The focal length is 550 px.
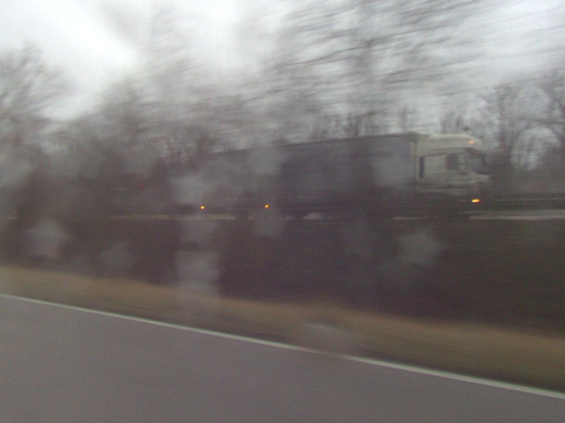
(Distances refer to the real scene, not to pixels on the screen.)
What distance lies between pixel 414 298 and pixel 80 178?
10253 mm

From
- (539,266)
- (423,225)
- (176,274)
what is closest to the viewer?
(539,266)

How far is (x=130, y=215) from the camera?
14.1 meters

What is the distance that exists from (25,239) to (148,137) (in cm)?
616

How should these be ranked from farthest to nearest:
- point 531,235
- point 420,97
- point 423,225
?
point 420,97
point 423,225
point 531,235

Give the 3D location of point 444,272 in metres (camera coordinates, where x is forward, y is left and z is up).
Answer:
(10.10, -2.83, -1.04)

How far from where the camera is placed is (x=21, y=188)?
2093 centimetres

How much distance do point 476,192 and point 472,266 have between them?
4.71 feet

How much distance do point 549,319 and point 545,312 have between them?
5.4 inches

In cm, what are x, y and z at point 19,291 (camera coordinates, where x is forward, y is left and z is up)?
(1080, 535, -158)

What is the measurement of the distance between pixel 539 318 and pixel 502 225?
173 cm

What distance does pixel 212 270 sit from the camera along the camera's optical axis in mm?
12660

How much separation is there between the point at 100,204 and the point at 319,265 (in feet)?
25.1

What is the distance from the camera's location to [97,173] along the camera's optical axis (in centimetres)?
1511

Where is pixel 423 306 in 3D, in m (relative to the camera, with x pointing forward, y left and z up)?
(10.42, -2.55, -1.69)

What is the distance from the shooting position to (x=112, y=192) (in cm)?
1491

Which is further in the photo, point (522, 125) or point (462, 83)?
point (522, 125)

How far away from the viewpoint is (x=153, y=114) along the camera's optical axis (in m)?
14.5

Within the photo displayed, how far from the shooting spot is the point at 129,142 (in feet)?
50.3

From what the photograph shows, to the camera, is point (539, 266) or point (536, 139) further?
point (536, 139)

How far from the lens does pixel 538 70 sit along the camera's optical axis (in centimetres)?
1242

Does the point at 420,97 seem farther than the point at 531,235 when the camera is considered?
Yes

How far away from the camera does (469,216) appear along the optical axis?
10449mm
